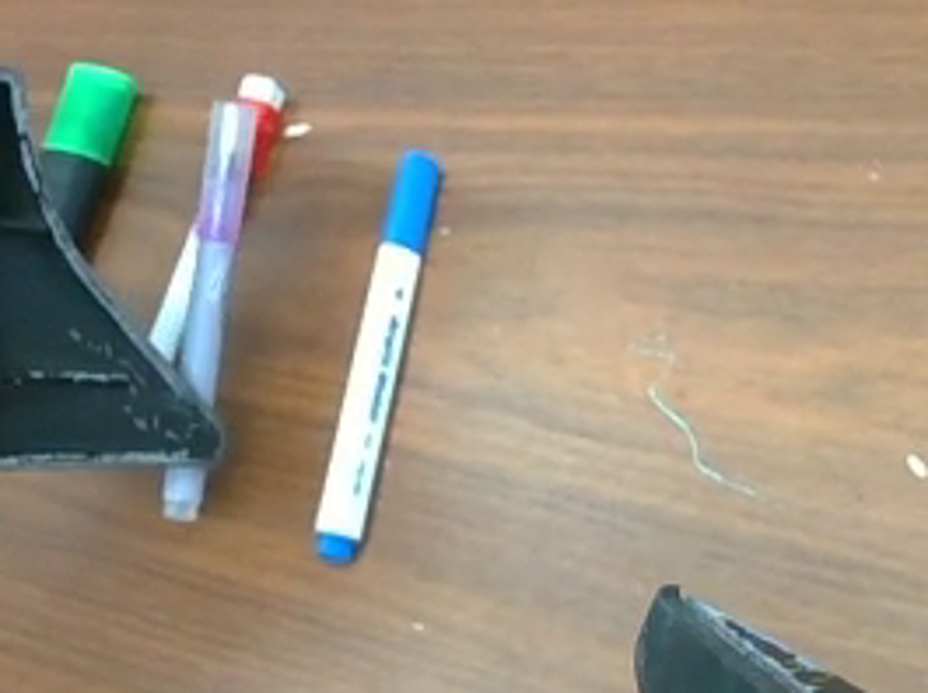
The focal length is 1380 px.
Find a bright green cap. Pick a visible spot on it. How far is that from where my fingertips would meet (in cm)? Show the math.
Where the fingertips would meet: pixel (256, 632), depth ≈ 14.9 cm
Bright green cap: pixel (96, 92), depth ≈ 46.3 cm
Ahead = object depth − fingertip depth = 46.3 − 14.9 = 31.4 cm
Right of the fingertips ≈ -5.7 cm
Down from the fingertips ≈ -14.3 cm
Straight-line distance = √(ahead² + right² + down²) = √(31.4² + (-5.7)² + (-14.3)²) = 35.0 cm
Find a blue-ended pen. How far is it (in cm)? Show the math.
Position in the image: (369, 393)
Opposite edges: (332, 562), (423, 155)
Apparent size = √((423 − 332)² + (562 − 155)²) = 417 px
Real size ≈ 12.3 cm
Depth = focal length × real size ÷ apparent size = 1380 × 12.3 ÷ 417 = 40.7 cm
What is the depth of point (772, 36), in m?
0.374
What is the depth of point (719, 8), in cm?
38.3
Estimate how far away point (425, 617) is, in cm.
37.6
